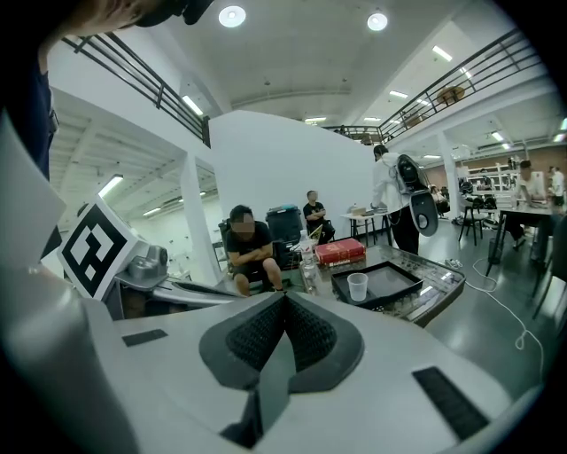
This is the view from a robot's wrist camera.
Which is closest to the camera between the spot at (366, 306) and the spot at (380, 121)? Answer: the spot at (366, 306)
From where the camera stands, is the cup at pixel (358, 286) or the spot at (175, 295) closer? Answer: the spot at (175, 295)
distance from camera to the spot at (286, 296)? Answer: 4 inches
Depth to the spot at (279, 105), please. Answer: 167 inches
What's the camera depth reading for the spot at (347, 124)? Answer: 180 inches
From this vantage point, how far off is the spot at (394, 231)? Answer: 51 inches
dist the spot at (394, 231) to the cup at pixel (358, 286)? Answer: 55 inches
